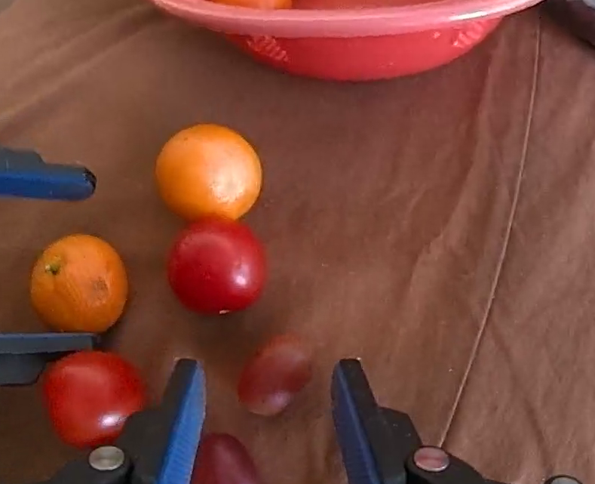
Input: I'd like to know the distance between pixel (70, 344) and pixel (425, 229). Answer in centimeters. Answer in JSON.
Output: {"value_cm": 12.2}
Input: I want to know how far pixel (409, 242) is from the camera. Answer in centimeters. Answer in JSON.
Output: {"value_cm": 15.0}
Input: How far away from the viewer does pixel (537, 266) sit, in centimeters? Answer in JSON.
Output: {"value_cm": 13.9}
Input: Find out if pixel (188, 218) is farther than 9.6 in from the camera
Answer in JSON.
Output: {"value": false}
